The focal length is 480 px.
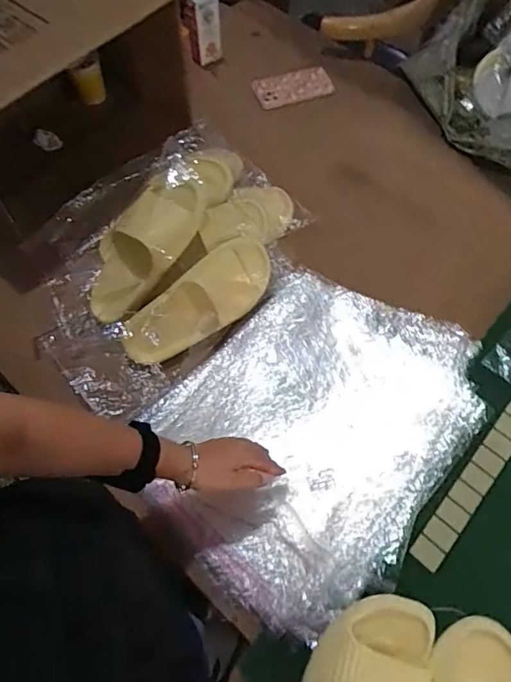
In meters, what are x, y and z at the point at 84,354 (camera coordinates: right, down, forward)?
(-0.261, 0.021, 0.740)

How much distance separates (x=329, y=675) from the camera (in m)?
0.450

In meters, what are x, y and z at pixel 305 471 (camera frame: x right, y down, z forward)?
(0.067, 0.175, 0.651)

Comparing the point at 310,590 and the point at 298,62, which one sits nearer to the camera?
the point at 310,590

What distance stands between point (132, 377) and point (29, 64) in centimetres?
46.0

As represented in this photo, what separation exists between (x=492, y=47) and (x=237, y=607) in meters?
1.096

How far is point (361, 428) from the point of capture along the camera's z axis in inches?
26.26

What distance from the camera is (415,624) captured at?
0.467 metres

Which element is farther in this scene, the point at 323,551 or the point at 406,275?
the point at 406,275

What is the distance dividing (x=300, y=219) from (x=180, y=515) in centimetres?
51.5

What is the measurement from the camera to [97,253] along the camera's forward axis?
0.806m

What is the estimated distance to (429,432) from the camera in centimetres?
65.3

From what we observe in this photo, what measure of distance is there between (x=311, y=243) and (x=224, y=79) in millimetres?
403

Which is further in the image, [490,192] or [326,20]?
[326,20]

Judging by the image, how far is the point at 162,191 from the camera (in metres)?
0.702

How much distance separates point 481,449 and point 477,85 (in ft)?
2.296

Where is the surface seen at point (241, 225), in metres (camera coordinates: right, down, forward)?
(-0.022, -0.178, 0.749)

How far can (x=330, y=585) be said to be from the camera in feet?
1.882

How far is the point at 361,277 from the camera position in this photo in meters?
0.924

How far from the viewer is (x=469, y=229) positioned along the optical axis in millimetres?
852

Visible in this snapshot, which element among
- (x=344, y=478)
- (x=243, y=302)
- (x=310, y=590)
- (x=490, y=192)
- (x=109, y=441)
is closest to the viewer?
(x=109, y=441)

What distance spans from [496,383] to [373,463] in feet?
0.740

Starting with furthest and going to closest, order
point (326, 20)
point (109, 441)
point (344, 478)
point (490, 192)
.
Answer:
point (326, 20), point (490, 192), point (344, 478), point (109, 441)
